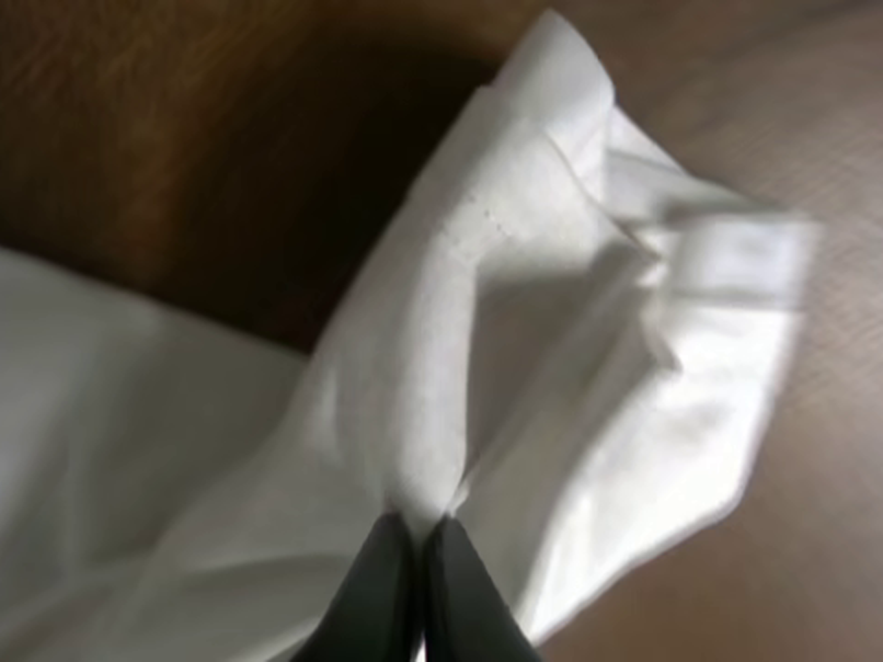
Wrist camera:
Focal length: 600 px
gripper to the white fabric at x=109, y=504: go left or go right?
left
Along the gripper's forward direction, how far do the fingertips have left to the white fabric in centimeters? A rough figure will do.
6 cm
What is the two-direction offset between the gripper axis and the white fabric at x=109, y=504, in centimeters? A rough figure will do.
9 cm left, 4 cm down
